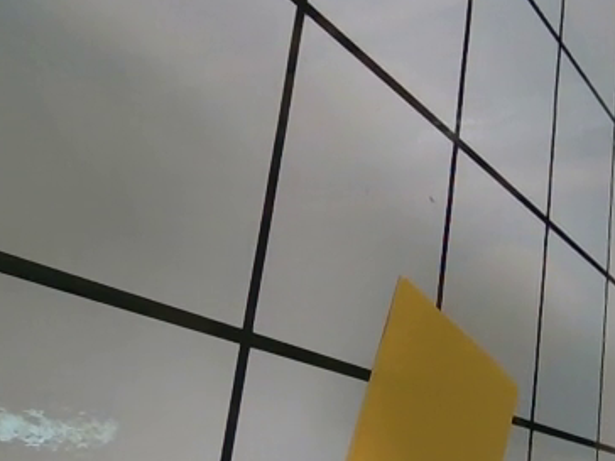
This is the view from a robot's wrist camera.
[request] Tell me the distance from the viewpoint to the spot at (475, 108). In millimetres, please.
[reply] Close to 292 millimetres.
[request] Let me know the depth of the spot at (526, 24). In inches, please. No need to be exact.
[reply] That's 14 inches.
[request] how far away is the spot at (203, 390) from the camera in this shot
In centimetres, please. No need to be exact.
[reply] Somewhere near 16 centimetres.
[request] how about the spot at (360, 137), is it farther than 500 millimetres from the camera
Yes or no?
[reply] no
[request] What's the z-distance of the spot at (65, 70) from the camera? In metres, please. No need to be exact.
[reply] Estimated at 0.14 metres.
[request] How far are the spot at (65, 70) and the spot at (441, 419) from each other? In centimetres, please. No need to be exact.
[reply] 18 centimetres or so.
